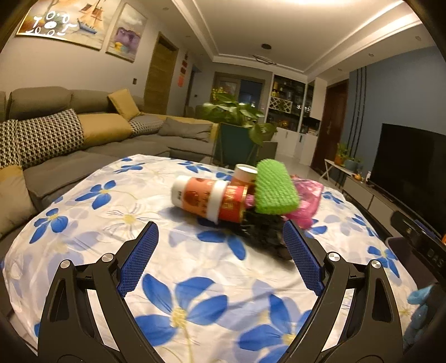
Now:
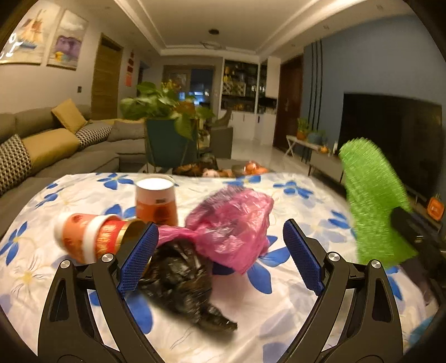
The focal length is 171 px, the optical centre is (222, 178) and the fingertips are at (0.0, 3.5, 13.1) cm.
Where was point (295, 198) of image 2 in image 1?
[331, 201]
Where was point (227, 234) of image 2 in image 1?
[302, 199]
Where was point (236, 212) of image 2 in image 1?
[307, 190]
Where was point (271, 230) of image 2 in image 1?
[315, 216]
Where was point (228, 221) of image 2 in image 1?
[301, 193]
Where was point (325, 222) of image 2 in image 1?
[349, 219]
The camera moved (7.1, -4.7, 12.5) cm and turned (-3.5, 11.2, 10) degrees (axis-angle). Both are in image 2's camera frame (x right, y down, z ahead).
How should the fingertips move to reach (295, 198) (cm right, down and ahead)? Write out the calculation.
Match in image 1: (331, 201)
Lens distortion: large, but it has little effect on this depth
With the camera's turn undone = (331, 201) rotated by (3.5, -11.2, -10) degrees = (290, 174)
Parallax in y = 174 − 198 = -24 px
Pixels from centre = 174 − 178 = -4 px
Depth = (focal length × move down − pixels from centre × move ahead) ÷ parallax = (171 × (-4.7) − (-4) × 12.5) ÷ (-24) = (-803.7 − (-50)) ÷ (-24) = -753.7 ÷ (-24) = 31.4 cm
Right of the camera ≈ 14.6 cm
Down from the camera ≈ 4.0 cm
From the fingertips = (right, down, depth) − fingertips = (14.6, 4.0, 31.4) − (0.0, 3.5, 13.1) = (14.6, 0.5, 18.3) cm
Would the fingertips close on that exact spot? no
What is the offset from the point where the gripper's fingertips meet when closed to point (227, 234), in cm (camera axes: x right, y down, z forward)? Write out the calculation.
Match in image 1: (302, 199)
Lens distortion: small
With the camera's turn undone = (302, 199) rotated by (3.5, -11.2, -10) degrees = (266, 177)
Parallax in y = 177 − 234 = -57 px
Pixels from centre = 177 − 178 = -1 px
Depth = (focal length × move down − pixels from centre × move ahead) ÷ parallax = (171 × (-4.7) − (-1) × 12.5) ÷ (-57) = (-803.7 − (-12.5)) ÷ (-57) = -791.2 ÷ (-57) = 13.9 cm
Right of the camera = (x − centre x) × depth ÷ focal length = (227 − 222) × 13.9 ÷ 171 = 0.4 cm
Down from the camera = (y − centre y) × depth ÷ focal length = (234 − 178) × 13.9 ÷ 171 = 4.6 cm
From the fingertips = (right, down, depth) − fingertips = (0.4, 4.6, 13.9) − (0.0, 3.5, 13.1) = (0.4, 1.1, 0.8) cm
Would the fingertips close on that exact spot? maybe
